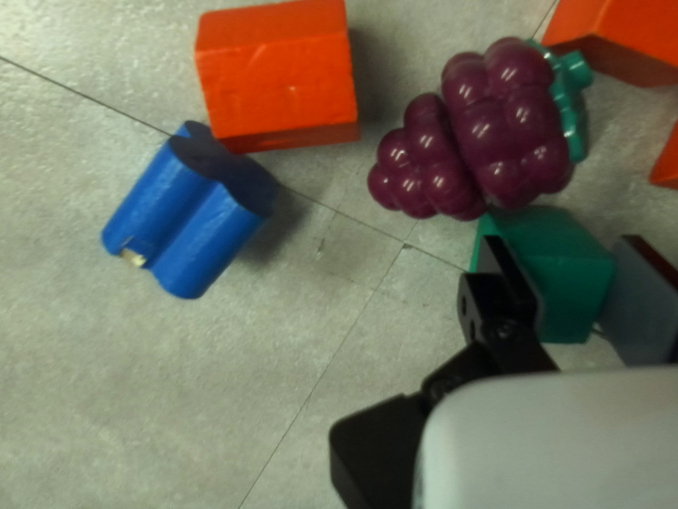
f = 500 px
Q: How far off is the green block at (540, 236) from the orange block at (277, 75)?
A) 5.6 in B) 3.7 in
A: B)
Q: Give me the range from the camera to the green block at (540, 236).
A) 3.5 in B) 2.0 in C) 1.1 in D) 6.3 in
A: D)
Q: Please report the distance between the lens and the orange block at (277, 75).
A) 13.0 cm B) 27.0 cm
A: A)
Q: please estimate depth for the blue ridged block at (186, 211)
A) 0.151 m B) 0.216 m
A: A)
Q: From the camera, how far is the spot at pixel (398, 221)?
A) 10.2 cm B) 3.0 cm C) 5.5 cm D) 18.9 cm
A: D)
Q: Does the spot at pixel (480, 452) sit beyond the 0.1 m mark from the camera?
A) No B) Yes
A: A)
